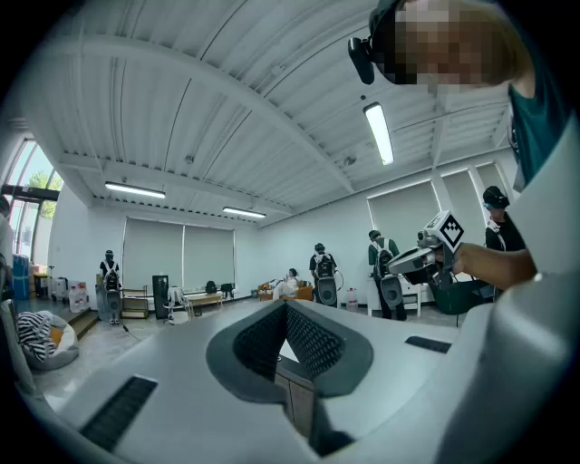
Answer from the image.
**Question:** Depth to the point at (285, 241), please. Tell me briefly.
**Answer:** The point at (285, 241) lies at roughly 474.6 centimeters from the camera.

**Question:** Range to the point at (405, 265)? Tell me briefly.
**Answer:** The point at (405, 265) sits 24.0 centimeters from the camera.

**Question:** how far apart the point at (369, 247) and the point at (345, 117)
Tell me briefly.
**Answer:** The distance separating the point at (369, 247) and the point at (345, 117) is roughly 211.7 centimeters.

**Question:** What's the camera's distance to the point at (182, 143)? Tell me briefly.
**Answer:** The point at (182, 143) has a depth from the camera of 147.5 centimeters.

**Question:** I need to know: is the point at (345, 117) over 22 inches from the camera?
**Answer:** yes

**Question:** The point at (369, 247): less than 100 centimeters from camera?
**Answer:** no

